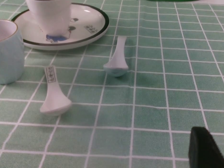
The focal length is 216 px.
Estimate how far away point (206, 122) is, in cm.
29.4
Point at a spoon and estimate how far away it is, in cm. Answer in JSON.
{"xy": [117, 58], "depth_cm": 37.2}
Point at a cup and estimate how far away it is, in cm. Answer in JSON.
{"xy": [2, 51], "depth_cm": 28.4}
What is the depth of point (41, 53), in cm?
39.4
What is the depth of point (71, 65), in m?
0.37
